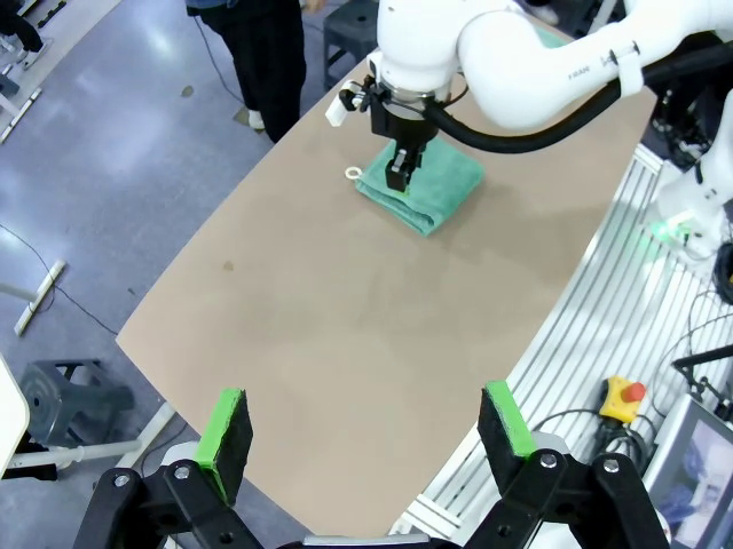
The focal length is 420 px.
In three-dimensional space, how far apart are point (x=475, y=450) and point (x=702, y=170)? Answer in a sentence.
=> My estimate is 75.9 centimetres.
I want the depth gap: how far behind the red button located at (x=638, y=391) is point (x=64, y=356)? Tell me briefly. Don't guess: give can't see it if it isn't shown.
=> By about 97.4 centimetres.
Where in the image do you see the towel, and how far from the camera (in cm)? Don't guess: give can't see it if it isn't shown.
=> (x=430, y=188), 73.3 centimetres
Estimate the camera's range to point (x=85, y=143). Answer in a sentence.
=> That's 193.9 centimetres.
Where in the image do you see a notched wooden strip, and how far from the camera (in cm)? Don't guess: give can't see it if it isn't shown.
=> can't see it
